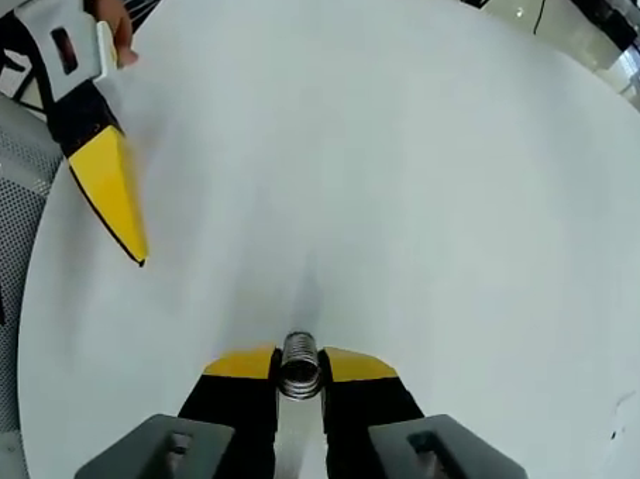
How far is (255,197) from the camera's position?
0.568ft

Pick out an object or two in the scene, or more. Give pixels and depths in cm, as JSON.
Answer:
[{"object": "spring", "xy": [300, 369], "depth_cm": 9.8}]

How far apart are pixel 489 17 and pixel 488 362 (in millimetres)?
402

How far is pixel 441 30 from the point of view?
241mm

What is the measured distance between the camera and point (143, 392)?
0.135 metres

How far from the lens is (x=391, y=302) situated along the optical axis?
16.5 cm

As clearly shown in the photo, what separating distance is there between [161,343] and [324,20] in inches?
11.70

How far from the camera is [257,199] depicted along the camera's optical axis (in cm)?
17.3

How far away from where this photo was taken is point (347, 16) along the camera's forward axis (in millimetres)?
232

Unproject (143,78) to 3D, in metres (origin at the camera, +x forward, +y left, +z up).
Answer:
(0.194, 0.148, 0.139)

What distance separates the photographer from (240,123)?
18.7 centimetres

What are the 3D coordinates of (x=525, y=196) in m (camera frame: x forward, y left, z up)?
(0.195, -0.165, 0.032)

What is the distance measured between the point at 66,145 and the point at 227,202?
106 mm

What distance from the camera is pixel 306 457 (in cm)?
13.5

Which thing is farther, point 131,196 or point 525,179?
point 525,179

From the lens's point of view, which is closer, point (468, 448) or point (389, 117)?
point (468, 448)

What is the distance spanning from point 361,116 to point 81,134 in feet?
0.574
